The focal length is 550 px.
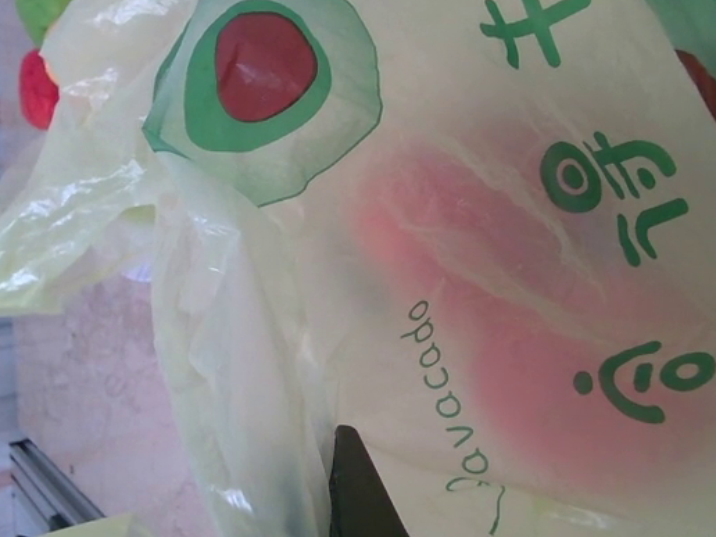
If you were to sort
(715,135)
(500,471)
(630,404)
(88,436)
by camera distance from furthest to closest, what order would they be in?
1. (88,436)
2. (500,471)
3. (630,404)
4. (715,135)

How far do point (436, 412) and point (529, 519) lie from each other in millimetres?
48

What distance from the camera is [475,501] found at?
20.7cm

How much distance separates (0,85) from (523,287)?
72.6 cm

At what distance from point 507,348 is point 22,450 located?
75.1 cm

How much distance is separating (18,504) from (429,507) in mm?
763

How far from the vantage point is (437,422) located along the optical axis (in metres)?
0.215

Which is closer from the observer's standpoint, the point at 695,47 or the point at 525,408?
the point at 695,47

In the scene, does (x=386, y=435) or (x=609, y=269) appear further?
(x=386, y=435)

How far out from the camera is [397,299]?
21.9 centimetres

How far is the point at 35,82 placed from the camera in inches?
15.09

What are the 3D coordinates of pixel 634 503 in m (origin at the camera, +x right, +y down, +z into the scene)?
(0.084, 0.071, 0.170)

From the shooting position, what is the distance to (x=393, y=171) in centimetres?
20.8

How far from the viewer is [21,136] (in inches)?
23.87

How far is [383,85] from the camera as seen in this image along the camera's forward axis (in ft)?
0.658

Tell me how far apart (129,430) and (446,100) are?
38.1cm

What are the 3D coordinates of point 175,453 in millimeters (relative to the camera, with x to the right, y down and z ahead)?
(-131, 133, 383)

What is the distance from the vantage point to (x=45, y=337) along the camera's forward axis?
59.4cm

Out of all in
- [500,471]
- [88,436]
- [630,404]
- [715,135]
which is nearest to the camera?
[715,135]

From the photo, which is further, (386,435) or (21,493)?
(21,493)

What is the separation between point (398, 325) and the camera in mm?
221

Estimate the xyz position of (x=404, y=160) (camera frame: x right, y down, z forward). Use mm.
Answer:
(17, -41, 207)
